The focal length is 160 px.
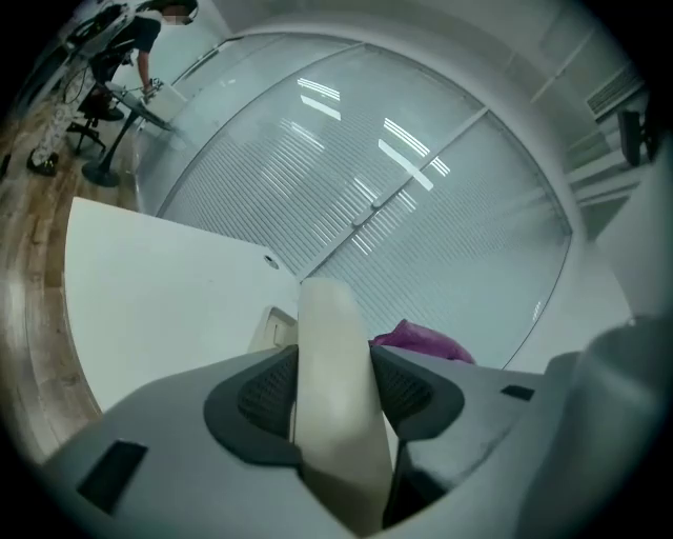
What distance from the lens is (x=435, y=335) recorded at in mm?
150

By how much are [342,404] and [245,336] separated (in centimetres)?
20.3

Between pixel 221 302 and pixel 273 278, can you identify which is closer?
pixel 221 302

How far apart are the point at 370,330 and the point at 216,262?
0.587m

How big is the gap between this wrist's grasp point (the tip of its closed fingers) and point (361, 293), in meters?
0.538

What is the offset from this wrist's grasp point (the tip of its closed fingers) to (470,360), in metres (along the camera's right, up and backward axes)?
(0.135, -0.045, -0.014)

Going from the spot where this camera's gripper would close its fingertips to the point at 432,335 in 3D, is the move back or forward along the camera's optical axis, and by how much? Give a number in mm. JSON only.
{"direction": "forward", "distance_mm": 40}

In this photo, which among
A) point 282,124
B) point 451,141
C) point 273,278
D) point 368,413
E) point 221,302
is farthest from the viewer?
point 282,124

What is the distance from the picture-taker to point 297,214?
65.0 centimetres

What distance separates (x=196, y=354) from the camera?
0.413 ft

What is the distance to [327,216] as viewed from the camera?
2.090 ft

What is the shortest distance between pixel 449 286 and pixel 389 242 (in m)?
0.327

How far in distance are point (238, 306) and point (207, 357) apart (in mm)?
118

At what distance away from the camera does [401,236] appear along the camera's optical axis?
62.0 cm

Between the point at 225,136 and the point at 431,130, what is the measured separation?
1180mm

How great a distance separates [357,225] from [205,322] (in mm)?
561

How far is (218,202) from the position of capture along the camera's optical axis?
69.5cm

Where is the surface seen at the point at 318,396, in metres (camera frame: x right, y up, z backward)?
(-0.009, -0.064, -0.066)

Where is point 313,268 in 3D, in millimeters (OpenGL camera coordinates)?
(-85, -6, -627)

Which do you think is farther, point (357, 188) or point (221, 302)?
point (357, 188)

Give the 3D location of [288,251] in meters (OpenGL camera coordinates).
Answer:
(-0.195, 0.068, -0.651)

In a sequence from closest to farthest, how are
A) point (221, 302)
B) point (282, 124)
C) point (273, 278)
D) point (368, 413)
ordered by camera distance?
point (368, 413) → point (221, 302) → point (273, 278) → point (282, 124)

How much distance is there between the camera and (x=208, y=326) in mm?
167

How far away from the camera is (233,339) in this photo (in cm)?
18.8

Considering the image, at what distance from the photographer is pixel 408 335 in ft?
0.510

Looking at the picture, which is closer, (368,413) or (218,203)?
(368,413)

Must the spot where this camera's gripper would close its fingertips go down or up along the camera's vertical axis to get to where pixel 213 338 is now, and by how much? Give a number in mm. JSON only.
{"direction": "down", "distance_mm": 35}
